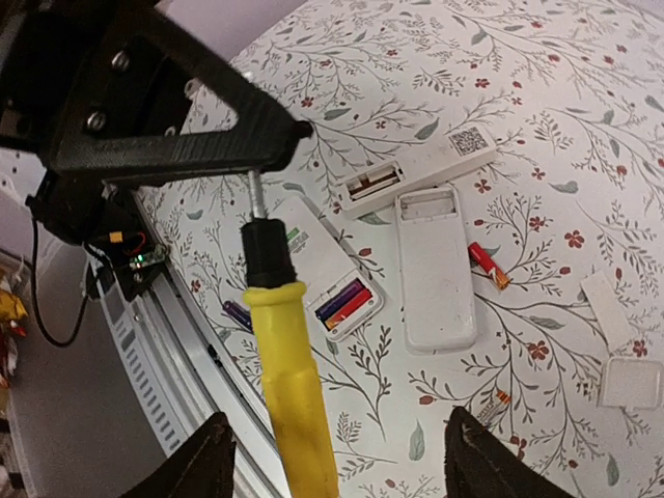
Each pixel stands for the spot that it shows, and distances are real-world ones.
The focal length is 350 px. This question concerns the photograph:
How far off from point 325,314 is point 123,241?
0.941ft

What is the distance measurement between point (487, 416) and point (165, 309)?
0.33m

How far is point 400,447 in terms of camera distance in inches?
9.07

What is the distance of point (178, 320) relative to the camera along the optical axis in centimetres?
34.5

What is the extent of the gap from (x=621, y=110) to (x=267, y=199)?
394 millimetres

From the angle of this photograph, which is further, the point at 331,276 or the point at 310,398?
the point at 331,276

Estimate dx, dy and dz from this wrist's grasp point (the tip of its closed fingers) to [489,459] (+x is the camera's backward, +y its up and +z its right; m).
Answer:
(0.030, 0.006, 0.033)

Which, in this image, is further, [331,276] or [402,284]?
[331,276]

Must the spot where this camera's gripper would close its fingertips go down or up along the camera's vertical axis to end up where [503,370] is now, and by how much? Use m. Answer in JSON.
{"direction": "down", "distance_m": 0.038}

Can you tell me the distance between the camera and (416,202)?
0.30 metres

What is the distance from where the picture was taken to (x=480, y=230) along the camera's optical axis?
10.83 inches

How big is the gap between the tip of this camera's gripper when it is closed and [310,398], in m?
0.01

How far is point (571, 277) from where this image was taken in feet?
0.77

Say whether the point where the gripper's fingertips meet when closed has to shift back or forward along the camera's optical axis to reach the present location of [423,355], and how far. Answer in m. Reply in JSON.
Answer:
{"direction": "forward", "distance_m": 0.160}

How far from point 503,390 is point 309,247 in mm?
195

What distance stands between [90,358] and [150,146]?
41.8 centimetres

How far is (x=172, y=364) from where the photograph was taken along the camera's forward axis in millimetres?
322

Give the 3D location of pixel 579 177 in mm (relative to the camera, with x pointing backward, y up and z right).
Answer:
(-259, 62, 218)

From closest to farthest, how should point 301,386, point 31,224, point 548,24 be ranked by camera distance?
1. point 301,386
2. point 548,24
3. point 31,224

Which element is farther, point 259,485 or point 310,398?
point 259,485

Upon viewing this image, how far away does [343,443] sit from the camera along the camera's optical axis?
0.24 m

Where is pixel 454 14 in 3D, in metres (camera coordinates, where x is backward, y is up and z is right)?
(-0.397, 0.322, 0.167)

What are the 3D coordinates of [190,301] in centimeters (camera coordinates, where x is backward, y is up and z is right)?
(-35.2, -5.7, -15.2)

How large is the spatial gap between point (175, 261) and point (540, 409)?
0.38 m

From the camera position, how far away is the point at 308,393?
9.4cm

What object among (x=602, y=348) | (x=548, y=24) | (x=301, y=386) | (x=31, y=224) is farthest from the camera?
(x=31, y=224)

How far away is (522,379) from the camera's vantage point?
0.722 feet
